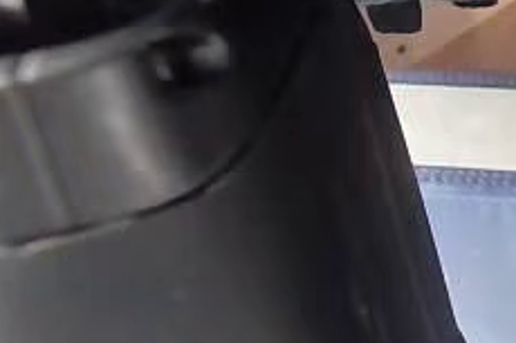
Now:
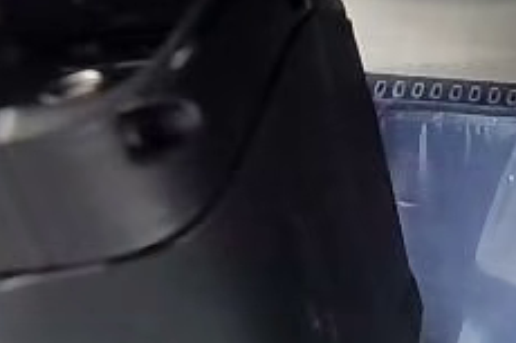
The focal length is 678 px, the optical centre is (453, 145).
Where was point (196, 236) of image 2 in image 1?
on the gripper
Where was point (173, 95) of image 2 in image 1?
on the gripper
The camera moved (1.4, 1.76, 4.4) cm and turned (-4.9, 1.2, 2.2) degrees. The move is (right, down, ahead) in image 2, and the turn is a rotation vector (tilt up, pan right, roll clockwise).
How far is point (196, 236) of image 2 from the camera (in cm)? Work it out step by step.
Same point in image 1: it moves with the camera, so can't triangulate
Depth by eye ~ 5.3 cm
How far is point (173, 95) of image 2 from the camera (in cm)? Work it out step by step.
Same point in image 1: it moves with the camera, so can't triangulate
Depth by eye ~ 4.8 cm
